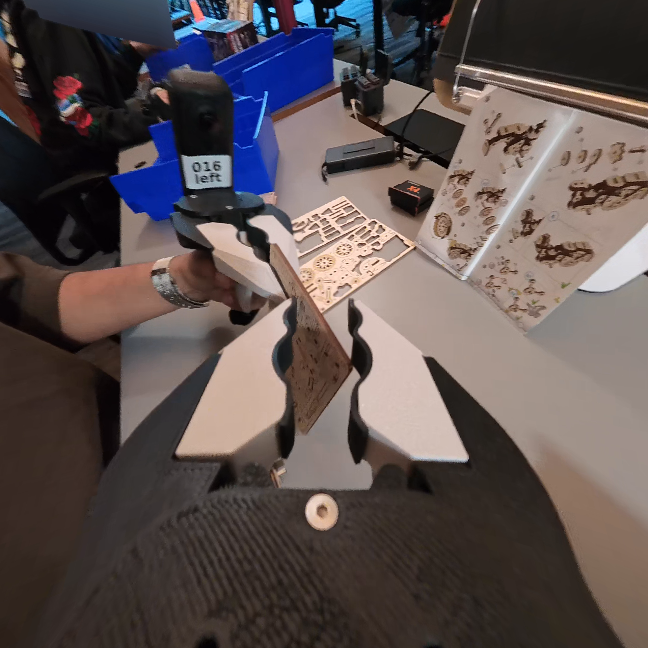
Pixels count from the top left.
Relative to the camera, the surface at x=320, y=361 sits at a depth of 5.8 inches.
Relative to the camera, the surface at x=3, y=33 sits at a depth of 31.6 inches.
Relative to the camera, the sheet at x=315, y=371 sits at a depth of 6.0 inches.
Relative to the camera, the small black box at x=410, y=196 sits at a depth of 15.5 inches.
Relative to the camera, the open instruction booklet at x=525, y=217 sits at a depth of 9.8 inches.
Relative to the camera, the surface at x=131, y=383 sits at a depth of 13.8 inches.
